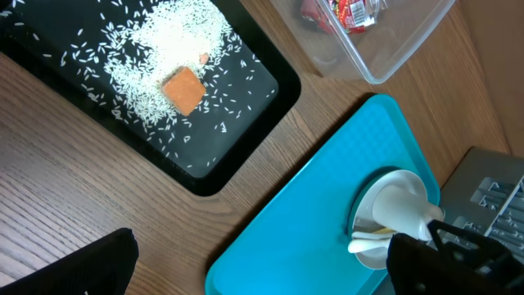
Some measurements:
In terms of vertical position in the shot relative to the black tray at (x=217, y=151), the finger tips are further down.
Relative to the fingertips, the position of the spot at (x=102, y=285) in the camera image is lower.
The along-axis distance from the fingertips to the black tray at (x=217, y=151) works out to 23.0 centimetres.
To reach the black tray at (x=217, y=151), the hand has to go left.
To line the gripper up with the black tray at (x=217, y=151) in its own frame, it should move 5.7 centimetres left and 8.0 centimetres down.
